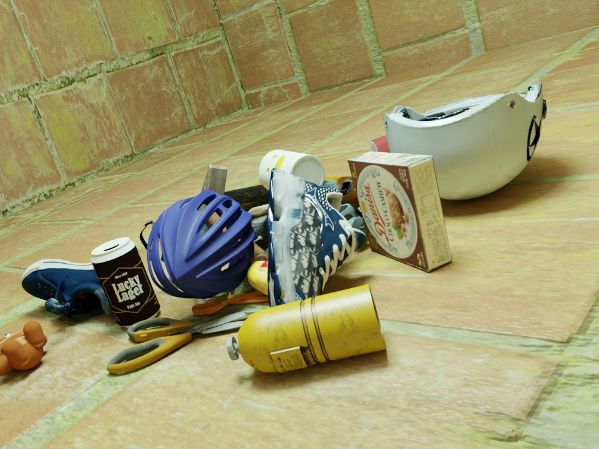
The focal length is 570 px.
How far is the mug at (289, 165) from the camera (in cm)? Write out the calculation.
Edges: (258, 171), (323, 166)
Actual span parallel to the image plane ≈ 12.3 cm
Span in pixels = √((323 - 258)² + (171 - 166)²) = 65 px
Depth = focal length × actual span / span in pixels = 570 × 12.3 / 65 = 107.9 cm
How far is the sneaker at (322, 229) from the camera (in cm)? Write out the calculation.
Edges: (277, 168), (277, 305)
Actual span parallel to the image plane ≈ 18.0 cm
Span in pixels = 305 - 168 = 137 px
Depth = focal length × actual span / span in pixels = 570 × 18.0 / 137 = 74.9 cm
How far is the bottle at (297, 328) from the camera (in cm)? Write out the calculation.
Edges: (228, 351), (377, 316)
Actual span parallel to the image plane ≈ 16.5 cm
Span in pixels = √((377 - 228)² + (351 - 316)²) = 153 px
Depth = focal length × actual span / span in pixels = 570 × 16.5 / 153 = 61.5 cm
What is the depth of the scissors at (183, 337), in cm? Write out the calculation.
Edges: (106, 370), (264, 307)
Actual span parallel to the image plane ≈ 23.5 cm
Span in pixels = √((264 - 106)² + (370 - 307)²) = 170 px
Depth = focal length × actual span / span in pixels = 570 × 23.5 / 170 = 78.8 cm
